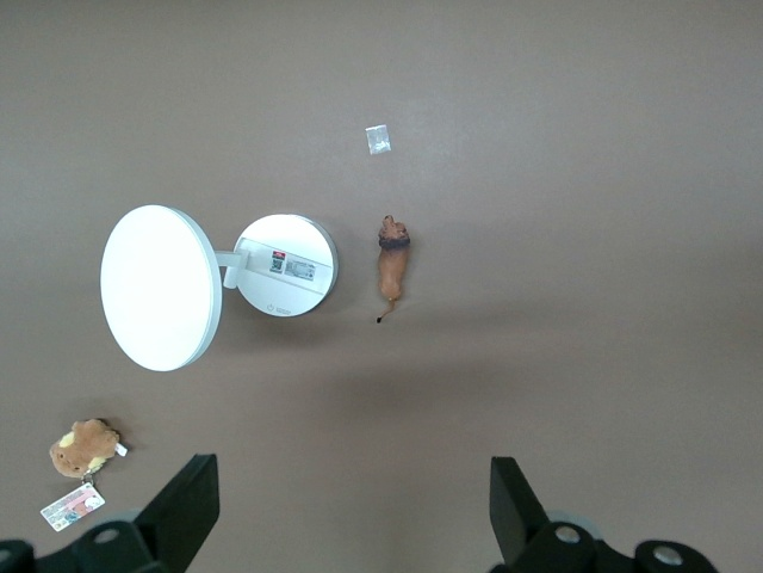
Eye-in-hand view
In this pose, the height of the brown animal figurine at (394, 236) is 66 mm.
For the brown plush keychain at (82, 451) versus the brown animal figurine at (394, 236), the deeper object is the brown plush keychain.
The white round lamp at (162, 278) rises 256 mm from the table.
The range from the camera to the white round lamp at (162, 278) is 319 mm.
